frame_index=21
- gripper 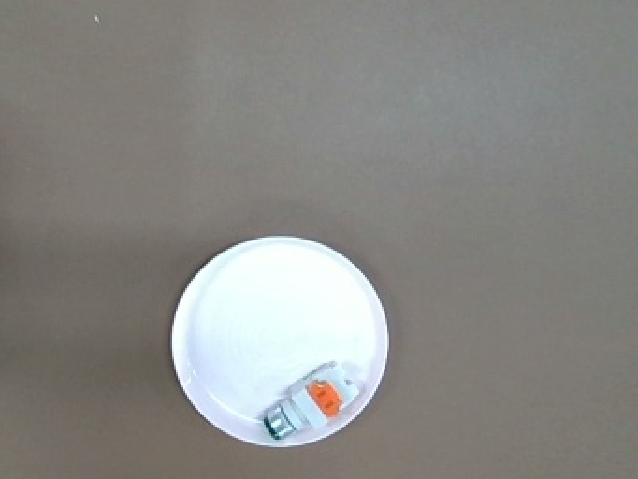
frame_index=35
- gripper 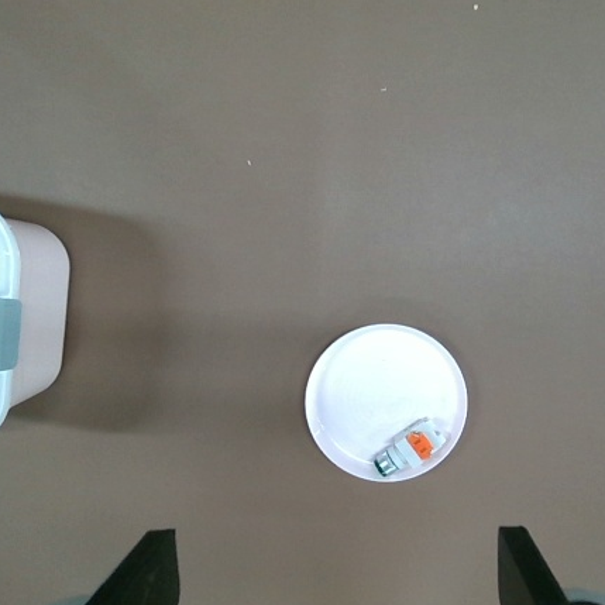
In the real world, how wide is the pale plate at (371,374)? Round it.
19 centimeters
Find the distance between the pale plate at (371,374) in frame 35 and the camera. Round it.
63 centimeters
